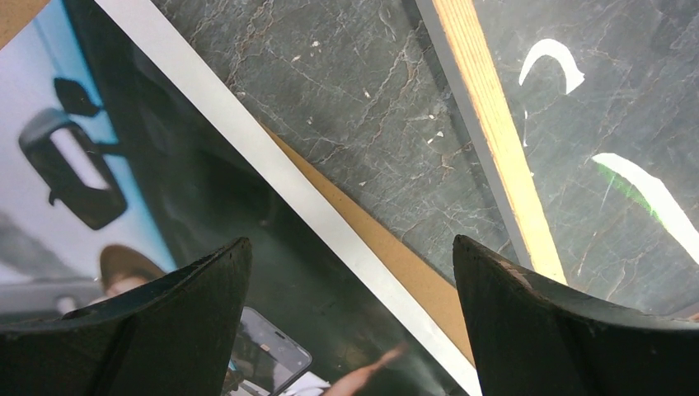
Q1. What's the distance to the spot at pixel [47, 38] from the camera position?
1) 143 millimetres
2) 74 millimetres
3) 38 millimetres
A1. 1) 143 millimetres

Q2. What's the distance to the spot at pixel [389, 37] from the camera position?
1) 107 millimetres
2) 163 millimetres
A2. 2) 163 millimetres

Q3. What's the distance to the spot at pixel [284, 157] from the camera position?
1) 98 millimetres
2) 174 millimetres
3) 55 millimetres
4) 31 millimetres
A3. 2) 174 millimetres

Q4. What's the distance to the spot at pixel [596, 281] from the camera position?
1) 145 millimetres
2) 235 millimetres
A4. 2) 235 millimetres

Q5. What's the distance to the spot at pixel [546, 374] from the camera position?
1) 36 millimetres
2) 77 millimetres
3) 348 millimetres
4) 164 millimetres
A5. 2) 77 millimetres

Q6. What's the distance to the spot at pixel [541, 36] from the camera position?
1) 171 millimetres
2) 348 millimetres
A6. 1) 171 millimetres

